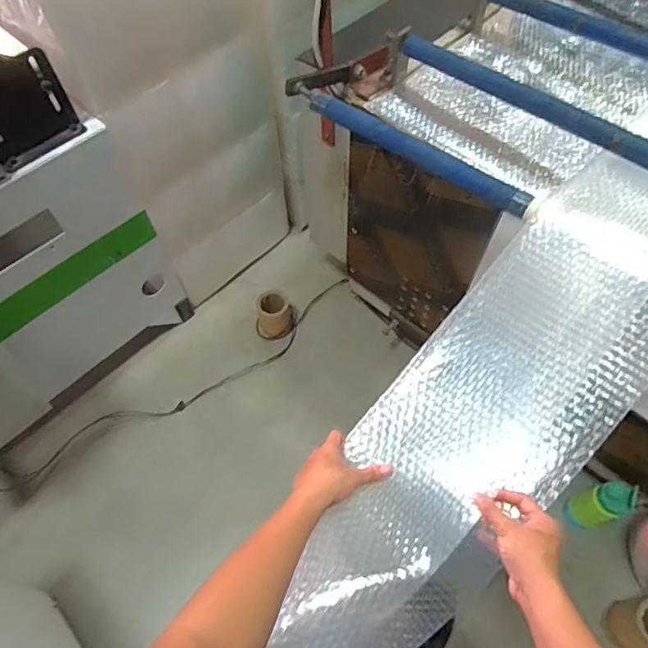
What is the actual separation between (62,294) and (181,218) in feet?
1.178

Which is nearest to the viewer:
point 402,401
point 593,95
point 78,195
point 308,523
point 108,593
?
point 308,523

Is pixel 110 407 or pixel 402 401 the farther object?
pixel 110 407

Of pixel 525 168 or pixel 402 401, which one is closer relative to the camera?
pixel 402 401

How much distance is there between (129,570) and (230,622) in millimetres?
1005

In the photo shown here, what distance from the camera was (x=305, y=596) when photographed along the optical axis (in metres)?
0.496

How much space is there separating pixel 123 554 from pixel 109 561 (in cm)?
4.1

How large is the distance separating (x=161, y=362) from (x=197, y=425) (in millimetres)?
266

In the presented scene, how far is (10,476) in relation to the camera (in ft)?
4.199

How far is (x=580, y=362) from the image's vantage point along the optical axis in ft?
1.857

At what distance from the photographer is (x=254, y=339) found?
5.188 feet

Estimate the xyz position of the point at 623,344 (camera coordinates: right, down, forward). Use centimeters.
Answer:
(35.0, 2.4, 56.5)

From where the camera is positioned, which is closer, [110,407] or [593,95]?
[593,95]

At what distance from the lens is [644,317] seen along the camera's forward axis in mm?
570

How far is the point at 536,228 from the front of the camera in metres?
0.641

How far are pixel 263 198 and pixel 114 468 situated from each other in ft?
2.989

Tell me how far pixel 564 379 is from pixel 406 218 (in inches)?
23.97

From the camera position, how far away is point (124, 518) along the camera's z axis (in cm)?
126.1

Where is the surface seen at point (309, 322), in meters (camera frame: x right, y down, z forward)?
(-0.047, -0.005, 1.527)

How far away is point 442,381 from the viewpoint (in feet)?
1.999

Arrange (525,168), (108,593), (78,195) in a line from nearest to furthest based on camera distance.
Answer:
(525,168) < (78,195) < (108,593)

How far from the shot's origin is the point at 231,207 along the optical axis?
4.652 feet

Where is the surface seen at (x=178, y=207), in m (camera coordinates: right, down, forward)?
(-0.389, -0.312, 1.258)
